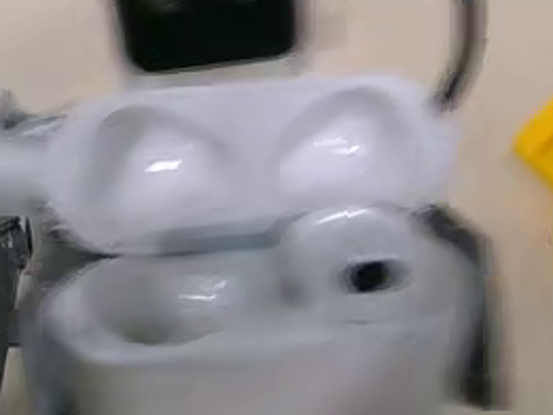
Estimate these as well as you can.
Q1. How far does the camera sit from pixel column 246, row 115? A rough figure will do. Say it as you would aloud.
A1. Eleven centimetres

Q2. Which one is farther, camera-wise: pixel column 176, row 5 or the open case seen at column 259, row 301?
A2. Pixel column 176, row 5

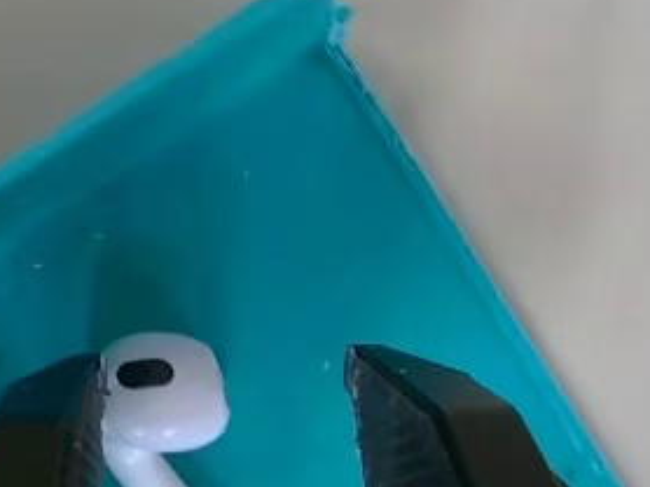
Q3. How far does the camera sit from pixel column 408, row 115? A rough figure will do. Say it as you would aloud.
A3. Fourteen centimetres

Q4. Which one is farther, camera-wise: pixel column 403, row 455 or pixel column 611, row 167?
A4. Pixel column 611, row 167

